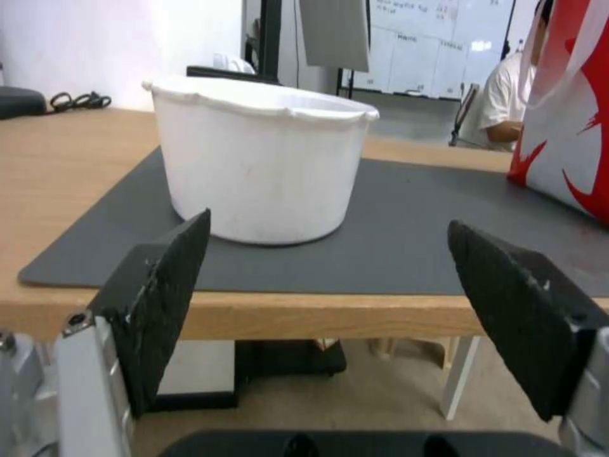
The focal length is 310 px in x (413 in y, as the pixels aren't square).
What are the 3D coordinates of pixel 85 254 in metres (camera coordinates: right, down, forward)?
(-0.178, 0.016, 0.246)

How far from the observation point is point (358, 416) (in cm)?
112.4

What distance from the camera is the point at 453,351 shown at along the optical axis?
4.544 feet

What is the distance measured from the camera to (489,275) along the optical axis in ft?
0.34

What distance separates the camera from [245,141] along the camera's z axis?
0.24 metres

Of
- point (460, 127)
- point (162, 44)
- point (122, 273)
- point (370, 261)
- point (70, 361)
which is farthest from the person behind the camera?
point (460, 127)

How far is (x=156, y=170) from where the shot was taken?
42.0 centimetres

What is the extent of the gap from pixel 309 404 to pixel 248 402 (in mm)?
223

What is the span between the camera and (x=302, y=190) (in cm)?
27.6

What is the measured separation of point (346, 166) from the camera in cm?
29.5

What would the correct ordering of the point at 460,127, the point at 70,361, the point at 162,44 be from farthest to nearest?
the point at 460,127 → the point at 162,44 → the point at 70,361

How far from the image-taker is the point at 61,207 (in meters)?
0.31

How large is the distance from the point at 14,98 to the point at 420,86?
9.903 ft

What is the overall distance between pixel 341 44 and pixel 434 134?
1.87 metres

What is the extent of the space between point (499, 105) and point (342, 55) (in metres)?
1.02

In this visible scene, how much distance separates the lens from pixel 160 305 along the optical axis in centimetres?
9.0

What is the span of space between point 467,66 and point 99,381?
3555 millimetres

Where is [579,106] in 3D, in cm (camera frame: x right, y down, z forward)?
(40.6, -13.5, 45.2)

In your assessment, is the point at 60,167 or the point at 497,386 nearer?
the point at 60,167

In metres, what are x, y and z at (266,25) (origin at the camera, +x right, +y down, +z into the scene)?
(-0.114, -0.449, 0.902)

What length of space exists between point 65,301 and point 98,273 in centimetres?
2.5

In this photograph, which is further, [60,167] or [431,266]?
[60,167]

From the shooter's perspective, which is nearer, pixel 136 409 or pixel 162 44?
pixel 136 409
